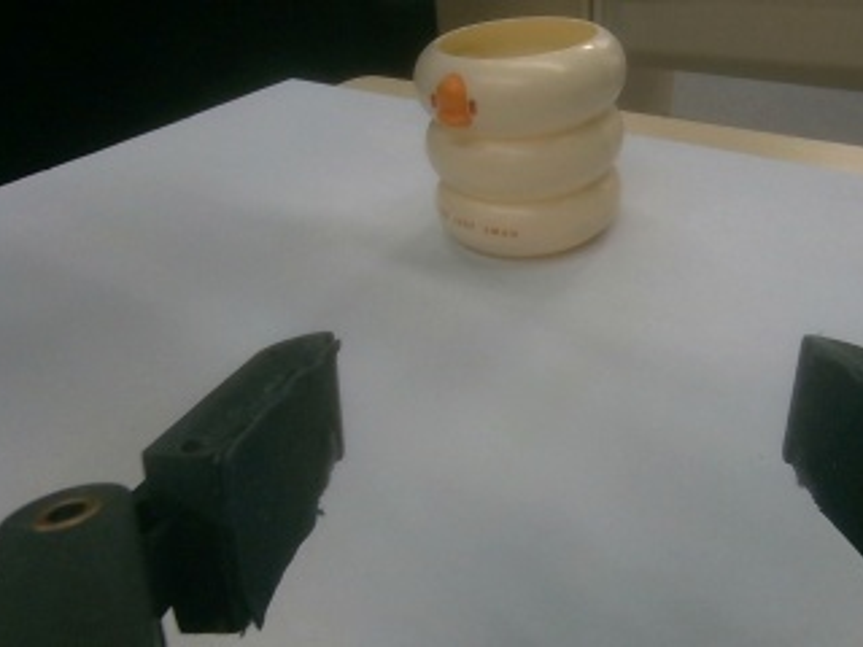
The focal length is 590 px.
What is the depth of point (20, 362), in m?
0.273
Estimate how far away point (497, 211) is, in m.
0.291
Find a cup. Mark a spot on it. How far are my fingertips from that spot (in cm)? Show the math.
Where the fingertips would meet: pixel (558, 357), depth ~ 11.2 cm
Cup: pixel (519, 79), depth ~ 24.9 cm
Forward = object depth - fingertip depth = 24.9 - 11.2 = 13.7 cm
Right of the fingertips ~ -0.6 cm
Down from the fingertips ~ -11.0 cm
Distance = sqrt(forward**2 + right**2 + down**2) = sqrt(13.7**2 + (-0.6)**2 + (-11.0)**2) = 17.6 cm
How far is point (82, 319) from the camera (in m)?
0.297
